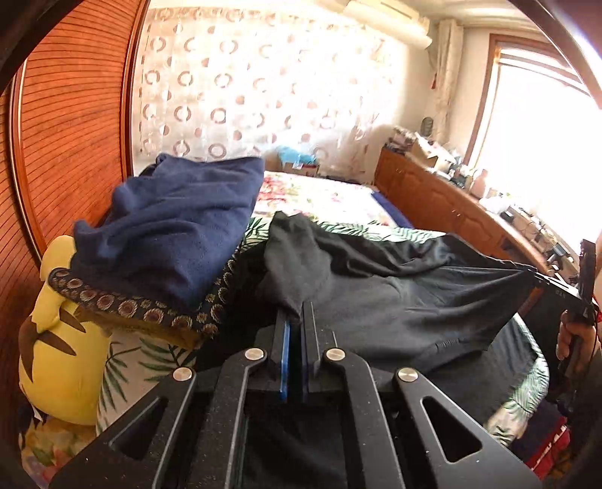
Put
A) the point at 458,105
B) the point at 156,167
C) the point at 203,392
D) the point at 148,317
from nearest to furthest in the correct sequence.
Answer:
the point at 203,392 < the point at 148,317 < the point at 156,167 < the point at 458,105

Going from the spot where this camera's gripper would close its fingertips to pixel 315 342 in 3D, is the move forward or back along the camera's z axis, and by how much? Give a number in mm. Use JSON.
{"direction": "back", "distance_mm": 49}

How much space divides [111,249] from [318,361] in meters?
0.17

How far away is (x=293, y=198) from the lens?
1140 millimetres

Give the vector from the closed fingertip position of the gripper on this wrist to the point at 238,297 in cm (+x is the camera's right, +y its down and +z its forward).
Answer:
(-5.2, 0.6, 7.4)

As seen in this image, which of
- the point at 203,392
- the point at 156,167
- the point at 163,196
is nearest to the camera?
the point at 203,392

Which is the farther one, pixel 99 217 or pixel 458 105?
pixel 458 105

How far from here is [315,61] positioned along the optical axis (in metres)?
1.42

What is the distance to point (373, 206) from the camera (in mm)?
1283

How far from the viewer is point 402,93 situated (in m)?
1.66

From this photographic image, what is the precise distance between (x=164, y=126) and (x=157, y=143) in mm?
162

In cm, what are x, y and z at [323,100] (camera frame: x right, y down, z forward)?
(23.5, -129.6, 166.4)

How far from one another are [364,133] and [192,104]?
1.52 metres

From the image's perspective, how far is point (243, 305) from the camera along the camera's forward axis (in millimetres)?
200

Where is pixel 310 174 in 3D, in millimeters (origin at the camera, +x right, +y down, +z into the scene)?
(122, -645, 1840)

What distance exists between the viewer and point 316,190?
4.285 feet

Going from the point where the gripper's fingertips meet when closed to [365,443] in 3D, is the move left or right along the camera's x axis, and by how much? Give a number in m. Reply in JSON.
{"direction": "right", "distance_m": 0.017}

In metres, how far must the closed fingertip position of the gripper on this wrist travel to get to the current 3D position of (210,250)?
0.09

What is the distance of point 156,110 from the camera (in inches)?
55.11

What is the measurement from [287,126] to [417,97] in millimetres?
1357

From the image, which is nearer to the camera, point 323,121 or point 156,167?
point 156,167

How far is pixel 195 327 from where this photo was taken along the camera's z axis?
6.03 inches

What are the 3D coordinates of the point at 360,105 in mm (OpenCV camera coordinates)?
(570, -1308, 1701)

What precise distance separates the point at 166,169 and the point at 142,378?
0.807 ft

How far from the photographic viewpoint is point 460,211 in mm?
1256

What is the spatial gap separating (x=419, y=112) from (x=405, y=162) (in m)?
0.71

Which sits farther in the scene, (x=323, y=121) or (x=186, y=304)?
(x=323, y=121)
